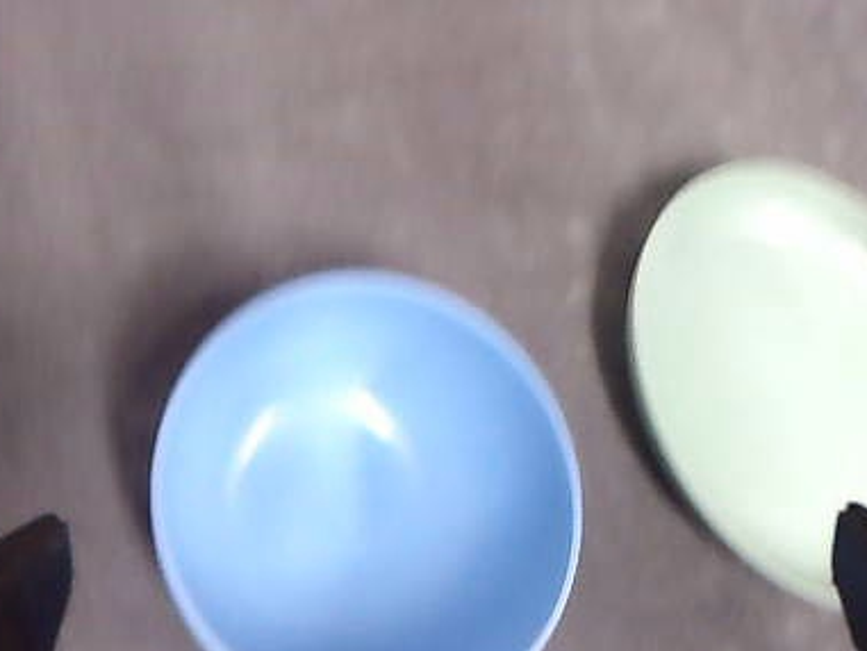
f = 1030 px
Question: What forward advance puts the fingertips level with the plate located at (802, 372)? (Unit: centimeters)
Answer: 32.0 centimeters along the approach axis.

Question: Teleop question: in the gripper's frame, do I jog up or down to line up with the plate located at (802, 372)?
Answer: You'd move down.

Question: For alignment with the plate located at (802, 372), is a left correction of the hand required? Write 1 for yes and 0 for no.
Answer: 0

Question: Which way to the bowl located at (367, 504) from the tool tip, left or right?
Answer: Left, that's it.

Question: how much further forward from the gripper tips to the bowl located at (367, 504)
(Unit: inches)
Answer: About 8.2 inches, forward only.

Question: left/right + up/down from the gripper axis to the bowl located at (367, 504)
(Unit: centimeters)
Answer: It's 3.2 centimeters left and 12.6 centimeters down.

